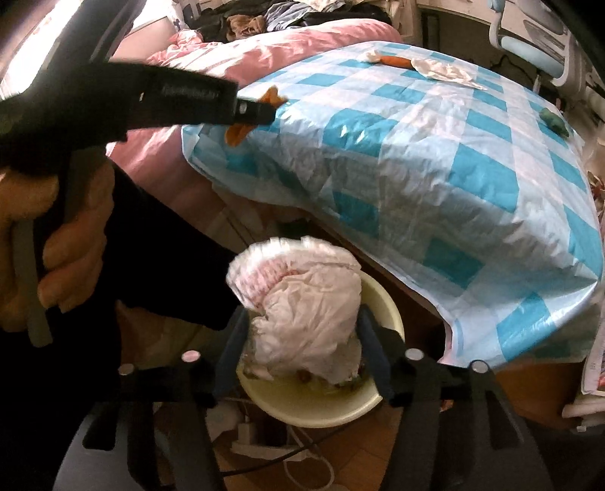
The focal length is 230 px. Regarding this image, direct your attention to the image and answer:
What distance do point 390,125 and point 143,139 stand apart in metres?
0.325

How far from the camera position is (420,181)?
151mm

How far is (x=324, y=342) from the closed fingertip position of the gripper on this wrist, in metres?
0.020

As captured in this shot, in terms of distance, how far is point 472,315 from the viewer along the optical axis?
0.631ft

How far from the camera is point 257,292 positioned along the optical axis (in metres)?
0.121

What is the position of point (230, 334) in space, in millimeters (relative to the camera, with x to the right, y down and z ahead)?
(-30, 34, 91)

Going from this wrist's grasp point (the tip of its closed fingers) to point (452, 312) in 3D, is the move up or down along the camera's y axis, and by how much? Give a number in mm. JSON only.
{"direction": "down", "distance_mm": 30}

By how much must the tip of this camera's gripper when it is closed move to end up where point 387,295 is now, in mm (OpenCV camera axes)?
(104, 14, 144)

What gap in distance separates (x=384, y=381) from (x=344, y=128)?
186 mm

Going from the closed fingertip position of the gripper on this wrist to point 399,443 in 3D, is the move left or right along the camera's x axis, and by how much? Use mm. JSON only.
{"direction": "right", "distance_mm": 23}

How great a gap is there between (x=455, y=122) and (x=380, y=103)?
0.260 ft

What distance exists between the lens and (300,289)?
0.383ft

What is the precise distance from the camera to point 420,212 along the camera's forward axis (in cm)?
17.0

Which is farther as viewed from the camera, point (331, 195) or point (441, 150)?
point (331, 195)

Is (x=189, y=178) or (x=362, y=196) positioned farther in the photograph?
(x=189, y=178)

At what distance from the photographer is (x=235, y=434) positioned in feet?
1.293

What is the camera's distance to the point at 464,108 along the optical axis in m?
0.179

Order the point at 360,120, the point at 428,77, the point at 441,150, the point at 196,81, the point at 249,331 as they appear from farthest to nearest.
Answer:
the point at 428,77 > the point at 360,120 > the point at 441,150 > the point at 249,331 > the point at 196,81

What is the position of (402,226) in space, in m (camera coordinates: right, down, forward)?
(0.093, -0.026, 0.202)

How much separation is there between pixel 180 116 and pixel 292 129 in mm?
159

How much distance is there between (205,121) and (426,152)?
14.7cm

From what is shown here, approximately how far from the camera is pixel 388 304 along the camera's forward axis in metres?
0.268

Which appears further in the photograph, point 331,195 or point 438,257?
point 331,195

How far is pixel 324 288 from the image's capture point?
11.9cm

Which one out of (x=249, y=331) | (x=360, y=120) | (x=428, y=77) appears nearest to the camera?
(x=249, y=331)

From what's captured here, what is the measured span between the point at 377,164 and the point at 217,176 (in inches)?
8.29

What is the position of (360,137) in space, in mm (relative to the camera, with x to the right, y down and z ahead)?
(47, -96, 169)
